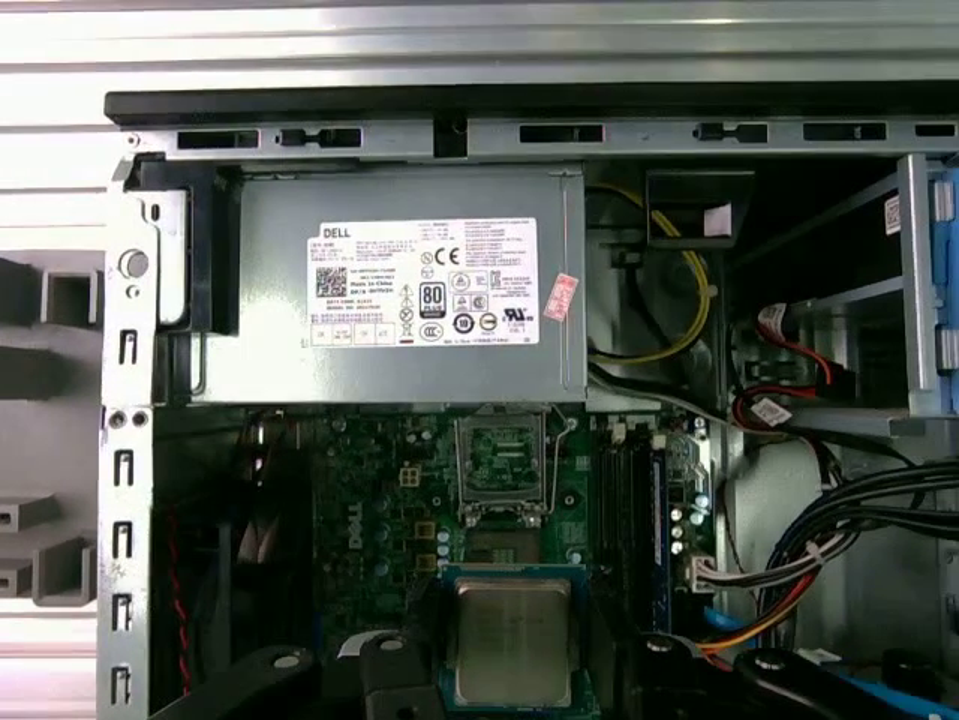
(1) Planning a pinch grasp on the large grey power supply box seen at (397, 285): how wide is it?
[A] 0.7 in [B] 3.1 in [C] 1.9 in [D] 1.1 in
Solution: B
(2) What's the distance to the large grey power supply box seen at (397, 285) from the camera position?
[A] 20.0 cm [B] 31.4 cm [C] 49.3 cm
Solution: A
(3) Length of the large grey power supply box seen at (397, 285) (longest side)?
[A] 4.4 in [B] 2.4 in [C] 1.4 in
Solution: A
